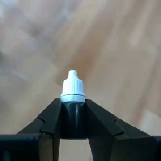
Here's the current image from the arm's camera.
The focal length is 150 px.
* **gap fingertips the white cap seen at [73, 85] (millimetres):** 18
